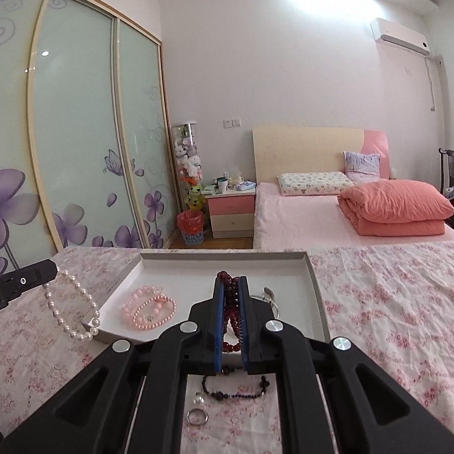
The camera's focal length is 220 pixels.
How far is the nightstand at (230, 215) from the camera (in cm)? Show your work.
Physical size ≈ 46.0 cm
Endpoints: (229, 190), (232, 237)
Size in pixels = sqrt((232 - 229)^2 + (237 - 190)^2) = 47 px
Distance from the camera = focal length * physical size / size in pixels = 220 * 46.0 / 47 = 215.3 cm
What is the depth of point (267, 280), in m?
0.35
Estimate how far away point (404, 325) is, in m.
0.21
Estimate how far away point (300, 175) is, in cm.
193.6
